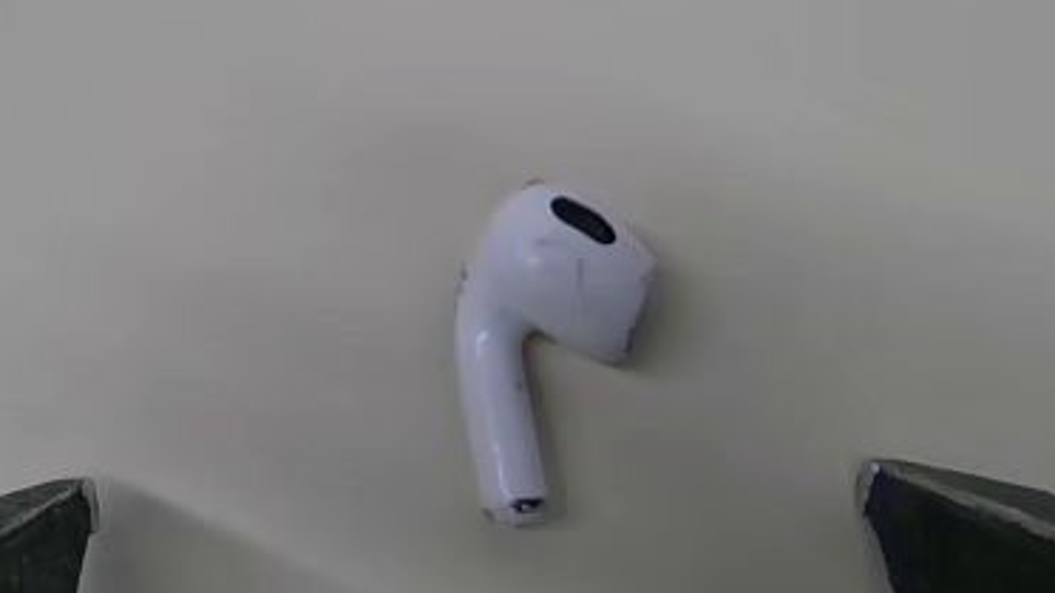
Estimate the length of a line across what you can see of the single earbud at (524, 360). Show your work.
True size ≈ 2.6 cm
Opposite edges: (474, 468), (595, 209)
Size in pixels = √((595 - 474)² + (468 - 209)²) = 286 px
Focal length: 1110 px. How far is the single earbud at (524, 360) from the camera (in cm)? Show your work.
Depth = focal length × true size / size in pixels = 1110 × 2.6 / 286 = 10.1 cm
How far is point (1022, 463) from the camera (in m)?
0.101
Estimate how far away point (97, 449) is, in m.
0.111
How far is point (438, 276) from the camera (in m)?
0.108
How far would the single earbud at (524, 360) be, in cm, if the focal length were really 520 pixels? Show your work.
Depth = focal length × true size / size in pixels = 520 × 2.6 / 286 = 4.7 cm
